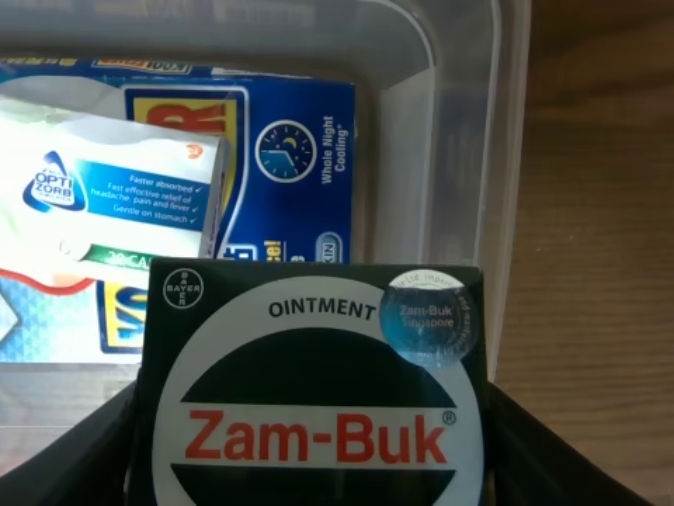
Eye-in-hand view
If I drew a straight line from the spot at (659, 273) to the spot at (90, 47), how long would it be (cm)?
26.4 cm.
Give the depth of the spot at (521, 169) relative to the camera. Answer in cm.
19.9 cm.
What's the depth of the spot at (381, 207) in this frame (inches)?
7.7 in.
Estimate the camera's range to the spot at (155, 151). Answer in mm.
150 mm.
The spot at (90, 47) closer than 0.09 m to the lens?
Nope.
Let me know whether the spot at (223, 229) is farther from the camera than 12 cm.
Yep.
